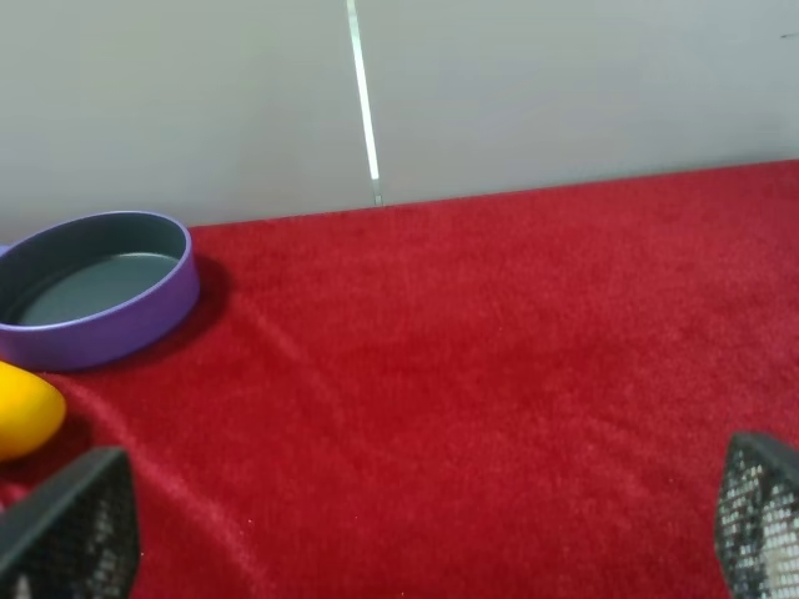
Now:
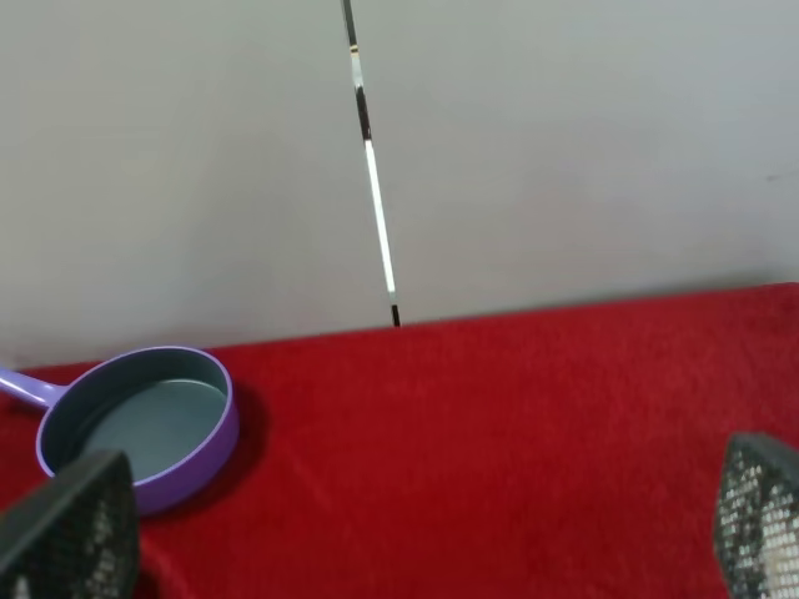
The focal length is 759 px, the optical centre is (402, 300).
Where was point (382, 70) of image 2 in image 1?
out of view
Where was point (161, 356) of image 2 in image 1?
[117, 224]
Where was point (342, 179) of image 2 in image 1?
[318, 19]
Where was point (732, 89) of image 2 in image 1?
out of view
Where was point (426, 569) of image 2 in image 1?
[402, 408]
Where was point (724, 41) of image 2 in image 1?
out of view
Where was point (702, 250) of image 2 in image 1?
[711, 122]
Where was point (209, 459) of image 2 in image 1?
[160, 309]
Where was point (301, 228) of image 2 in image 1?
[273, 82]
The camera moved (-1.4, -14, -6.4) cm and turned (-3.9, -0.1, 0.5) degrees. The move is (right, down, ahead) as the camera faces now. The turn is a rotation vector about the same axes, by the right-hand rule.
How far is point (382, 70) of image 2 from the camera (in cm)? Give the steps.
Same point in image 1: out of view, so can't triangulate
Depth by eye ≈ 53.8 cm
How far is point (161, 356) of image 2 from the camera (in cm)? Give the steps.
Same point in image 1: (117, 224)
Lens distortion: small
Without the rotation = (117, 224) rotated by (3.9, 0.1, -0.5) degrees = (115, 174)
Parallax in y = 174 - 356 = -182 px
Pixels from centre = 174 - 300 = -126 px
Depth = (focal length × move down - pixels from centre × move ahead) / parallax = (759 × (-14) - (-126) × (-6.4)) / (-182) = (-10626 - 806.4) / (-182) = -11432.4 / (-182) = 62.8 cm
